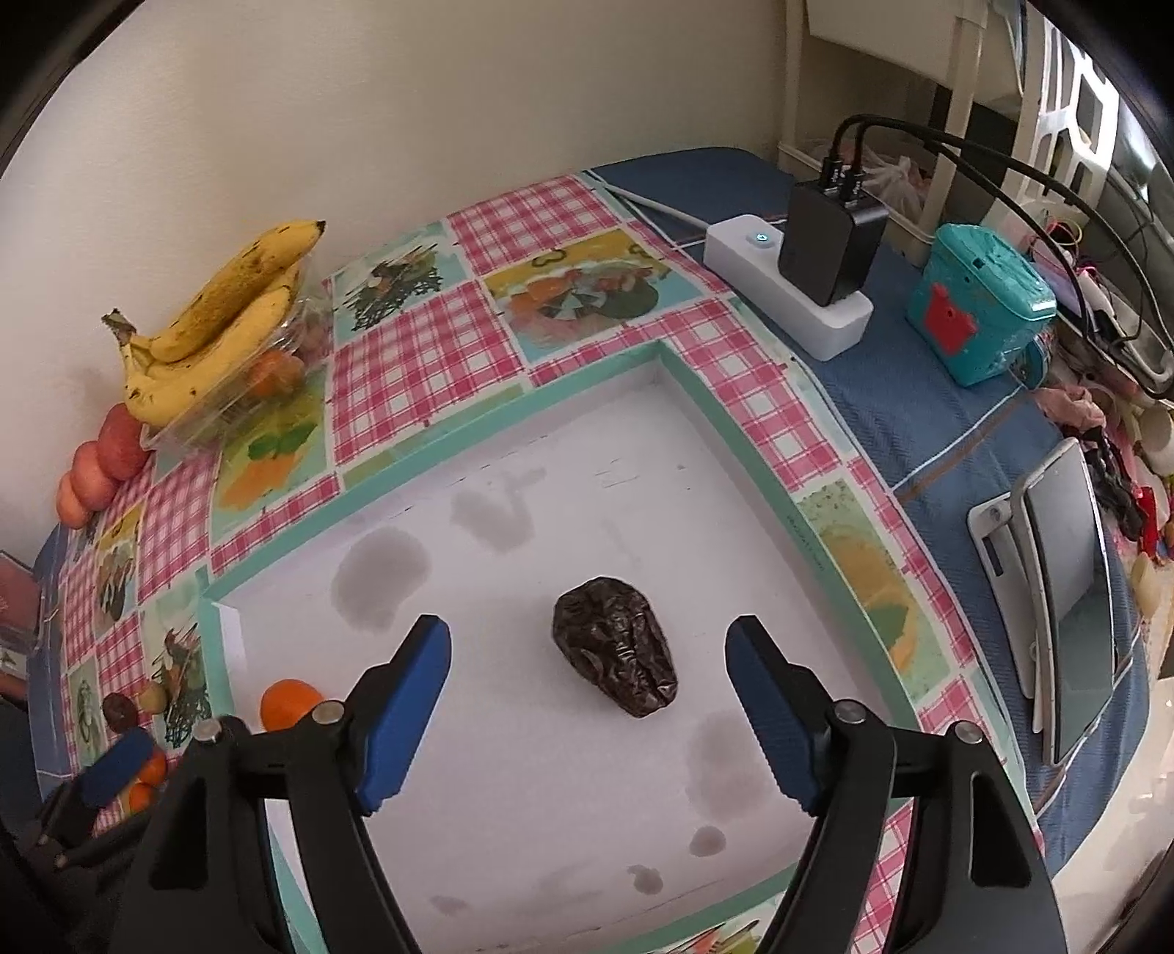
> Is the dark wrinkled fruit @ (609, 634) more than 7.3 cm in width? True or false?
false
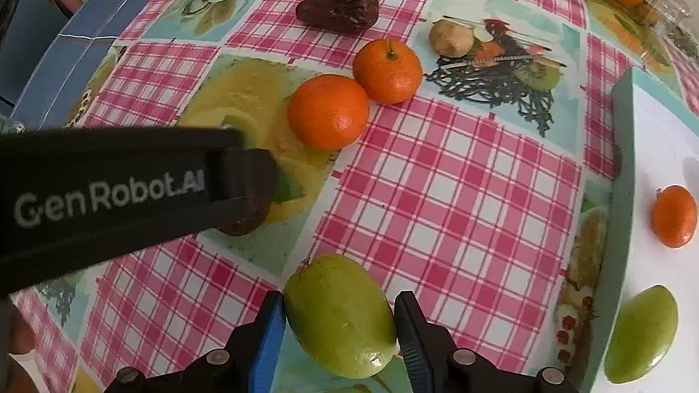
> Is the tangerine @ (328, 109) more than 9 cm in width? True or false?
false
